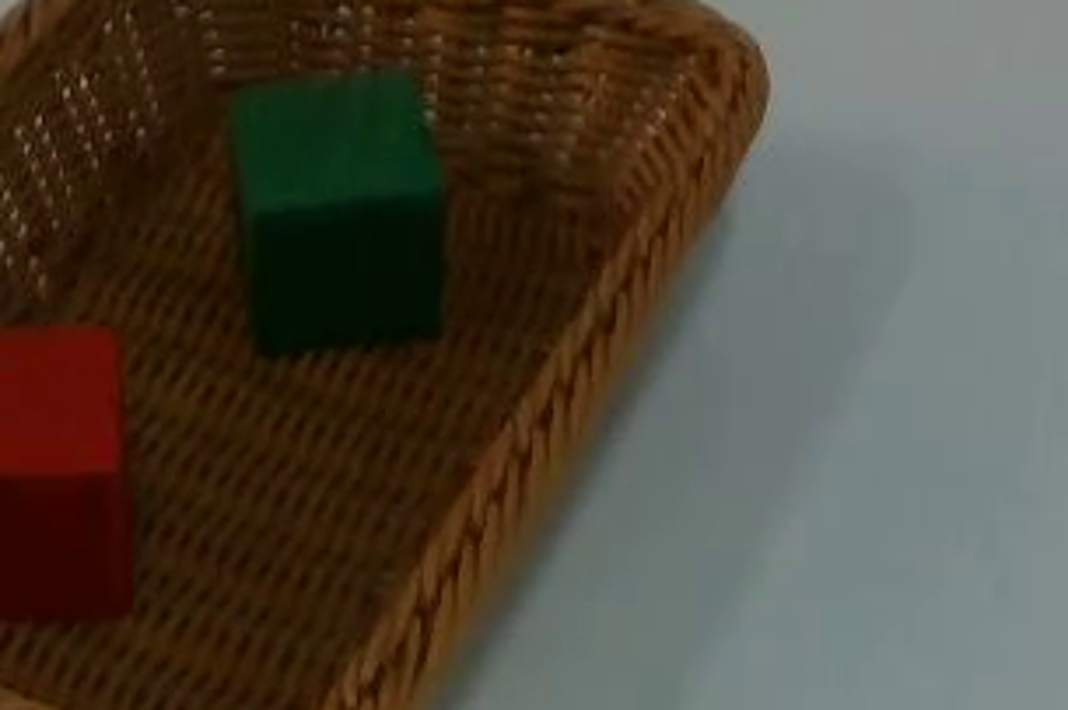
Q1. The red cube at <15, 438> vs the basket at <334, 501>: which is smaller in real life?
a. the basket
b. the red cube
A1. b

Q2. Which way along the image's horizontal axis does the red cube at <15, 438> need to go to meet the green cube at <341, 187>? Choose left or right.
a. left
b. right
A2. b

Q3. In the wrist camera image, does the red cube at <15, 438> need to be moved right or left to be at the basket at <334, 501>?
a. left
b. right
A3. b

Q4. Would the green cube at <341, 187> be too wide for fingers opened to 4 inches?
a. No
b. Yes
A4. a

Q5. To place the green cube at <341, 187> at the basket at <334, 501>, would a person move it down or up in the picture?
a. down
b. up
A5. a

